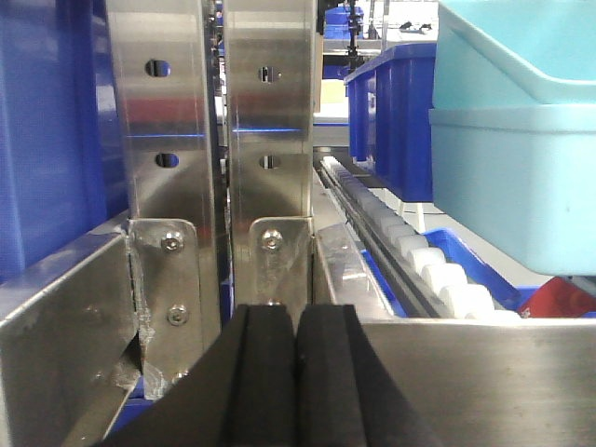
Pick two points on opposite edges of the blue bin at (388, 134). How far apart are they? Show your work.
True size ≈ 17.3 cm
Endpoints: (387, 187), (390, 48)
Apparent size = sqrt((390 - 387)^2 + (187 - 48)^2) = 139 px
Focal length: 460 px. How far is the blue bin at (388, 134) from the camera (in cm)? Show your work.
Depth = focal length * true size / apparent size = 460 * 17.3 / 139 = 57.3 cm
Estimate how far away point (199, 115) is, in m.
0.229
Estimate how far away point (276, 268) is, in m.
0.279
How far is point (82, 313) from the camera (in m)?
0.241
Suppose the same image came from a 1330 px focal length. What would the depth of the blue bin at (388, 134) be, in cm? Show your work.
Depth = focal length * true size / apparent size = 1330 * 17.3 / 139 = 165.5 cm
